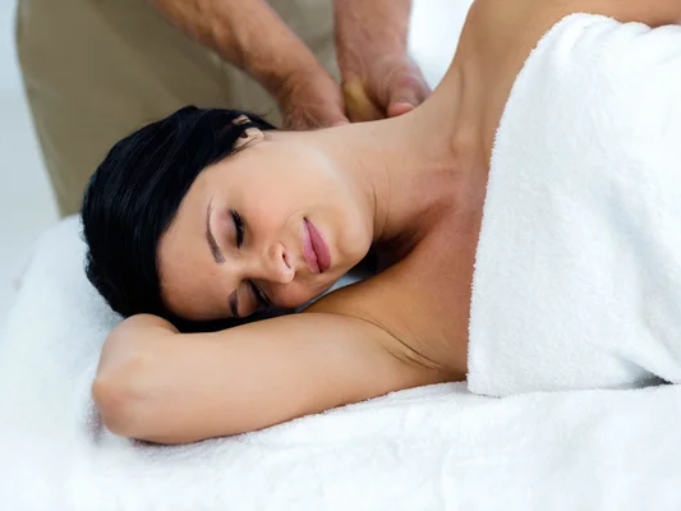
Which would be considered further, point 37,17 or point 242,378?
point 37,17

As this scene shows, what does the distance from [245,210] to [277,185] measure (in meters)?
0.05

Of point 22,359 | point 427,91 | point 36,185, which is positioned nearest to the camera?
point 22,359

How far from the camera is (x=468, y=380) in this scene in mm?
948

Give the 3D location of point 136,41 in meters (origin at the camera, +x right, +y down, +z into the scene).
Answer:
(-0.37, -0.38, 1.47)

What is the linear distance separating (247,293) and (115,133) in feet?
2.03

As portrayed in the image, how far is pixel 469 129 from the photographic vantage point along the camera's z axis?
3.58ft

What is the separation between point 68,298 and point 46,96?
20.8 inches

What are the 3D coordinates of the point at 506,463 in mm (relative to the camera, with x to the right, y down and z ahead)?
(159, 199, 783)

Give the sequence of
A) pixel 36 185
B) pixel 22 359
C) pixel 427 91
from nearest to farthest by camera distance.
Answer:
1. pixel 22 359
2. pixel 427 91
3. pixel 36 185

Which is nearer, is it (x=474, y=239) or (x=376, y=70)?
(x=474, y=239)

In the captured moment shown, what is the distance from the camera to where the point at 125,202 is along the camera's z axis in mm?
1023

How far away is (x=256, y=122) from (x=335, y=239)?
0.82ft

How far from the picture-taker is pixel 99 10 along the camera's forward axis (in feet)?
4.77

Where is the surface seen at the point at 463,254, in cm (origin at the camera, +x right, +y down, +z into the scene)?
(16, 0, 104)

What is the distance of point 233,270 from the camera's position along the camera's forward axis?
994 mm

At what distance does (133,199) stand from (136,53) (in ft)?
1.82

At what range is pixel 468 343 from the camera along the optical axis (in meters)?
0.99

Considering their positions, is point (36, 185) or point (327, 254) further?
point (36, 185)

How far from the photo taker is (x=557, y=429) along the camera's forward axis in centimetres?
81

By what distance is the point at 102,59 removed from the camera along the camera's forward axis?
1485 mm

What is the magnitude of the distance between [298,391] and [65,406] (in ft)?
0.84

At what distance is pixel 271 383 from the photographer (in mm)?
902
